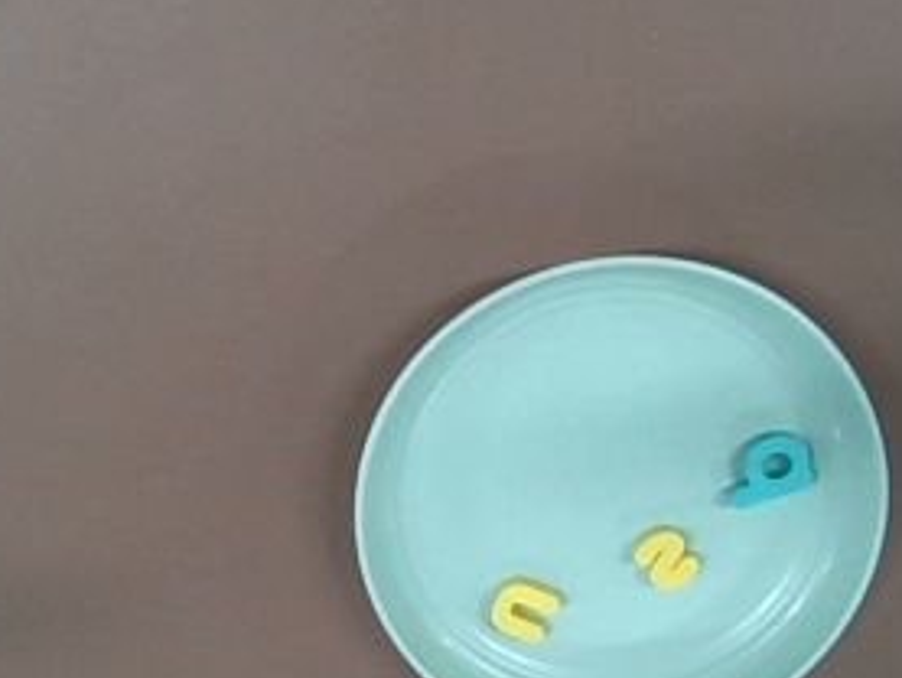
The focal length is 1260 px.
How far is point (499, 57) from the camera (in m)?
0.44
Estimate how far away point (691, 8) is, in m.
0.43
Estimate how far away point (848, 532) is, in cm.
47.7
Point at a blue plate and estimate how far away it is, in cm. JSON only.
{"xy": [587, 412], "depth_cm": 47.8}
